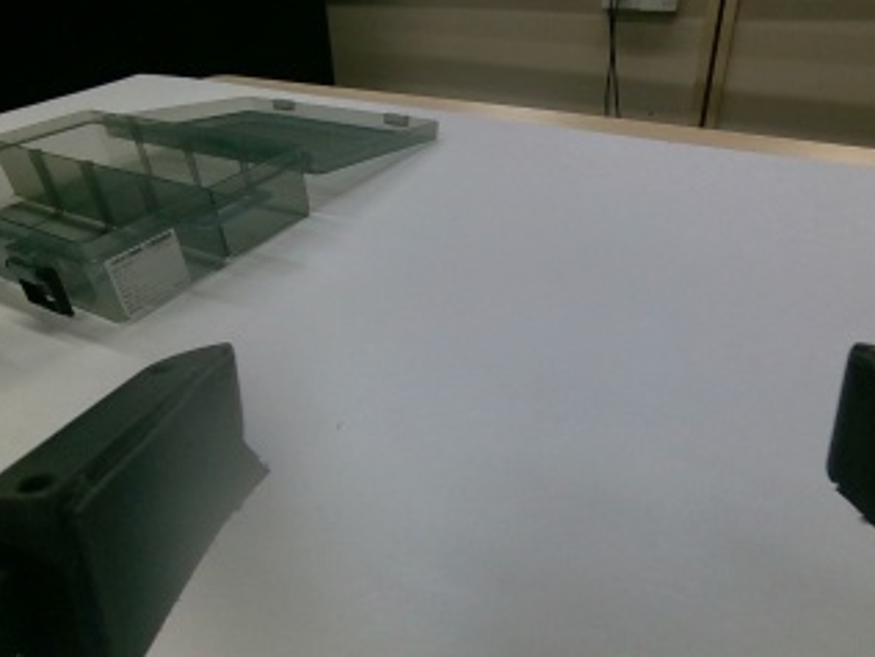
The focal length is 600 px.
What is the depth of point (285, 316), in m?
0.267
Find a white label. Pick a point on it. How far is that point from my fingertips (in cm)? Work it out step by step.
Where the fingertips would meet: pixel (526, 359), depth ≈ 11.2 cm
White label: pixel (144, 269), depth ≈ 26.1 cm
Forward = object depth - fingertip depth = 26.1 - 11.2 = 14.9 cm
Right of the fingertips ≈ -15.5 cm
Down from the fingertips ≈ -3.1 cm
Straight-line distance = √(forward² + right² + down²) = √(14.9² + (-15.5)² + (-3.1)²) = 21.7 cm
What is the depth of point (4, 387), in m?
0.233
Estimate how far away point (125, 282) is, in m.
0.255
